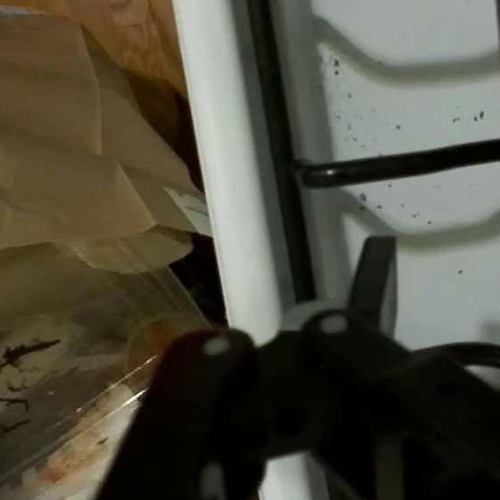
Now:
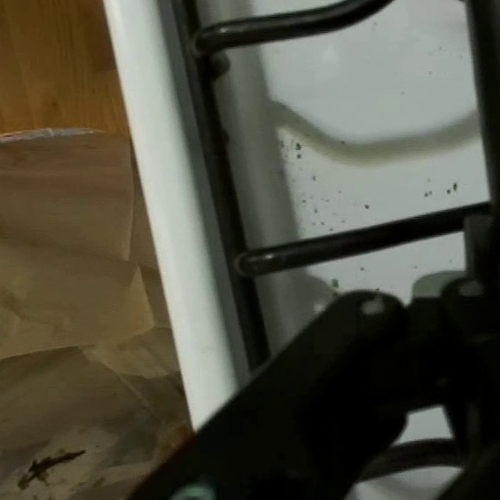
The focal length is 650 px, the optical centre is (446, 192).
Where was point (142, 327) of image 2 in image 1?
[142, 225]
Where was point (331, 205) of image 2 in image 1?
[364, 123]
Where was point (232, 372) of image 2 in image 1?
[274, 272]
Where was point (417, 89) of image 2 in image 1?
[454, 18]
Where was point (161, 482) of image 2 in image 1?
on the gripper
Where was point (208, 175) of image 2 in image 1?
[261, 85]
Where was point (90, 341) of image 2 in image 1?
[89, 236]
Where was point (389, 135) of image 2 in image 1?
[424, 60]
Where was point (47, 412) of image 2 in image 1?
[21, 302]
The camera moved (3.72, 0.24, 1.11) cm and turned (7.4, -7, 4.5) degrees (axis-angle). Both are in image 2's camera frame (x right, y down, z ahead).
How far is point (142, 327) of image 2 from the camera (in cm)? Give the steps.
Match in image 1: (142, 225)
Lens distortion: small
With the camera's turn undone = (142, 225) rotated by (-7.4, 7, -4.5) degrees = (236, 327)
Parallax in x = 236 − 142 = 94 px
Pixels from centre = 236 − 446 = -210 px
Depth = (focal length × move right − pixels from centre × move ahead) ÷ parallax = (650 × 3.72 − (-210) × 1.11) ÷ 94 = (2418 − (-233.1)) ÷ 94 = 2651.1 ÷ 94 = 28.2 cm
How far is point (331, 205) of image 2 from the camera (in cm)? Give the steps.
Match in image 1: (364, 123)
Lens distortion: small
With the camera's turn undone = (364, 123) rotated by (-7.4, 7, -4.5) degrees = (442, 211)
Parallax in x = 442 − 331 = 111 px
Pixels from centre = 442 − 446 = -4 px
Depth = (focal length × move right − pixels from centre × move ahead) ÷ parallax = (650 × 3.72 − (-4) × 1.11) ÷ 111 = (2418 − (-4.44)) ÷ 111 = 2422.44 ÷ 111 = 21.8 cm
